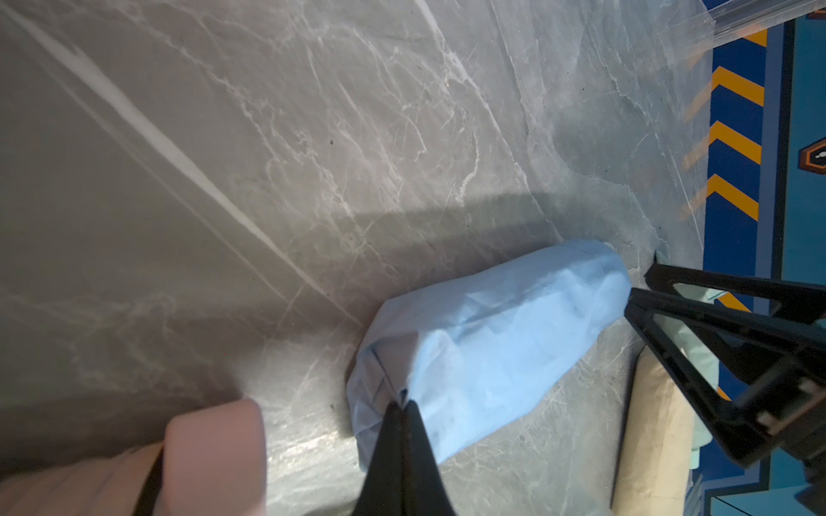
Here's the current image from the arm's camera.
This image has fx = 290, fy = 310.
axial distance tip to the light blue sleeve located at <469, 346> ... 0.8 inches
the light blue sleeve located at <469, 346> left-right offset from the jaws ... right by 1.0 inches
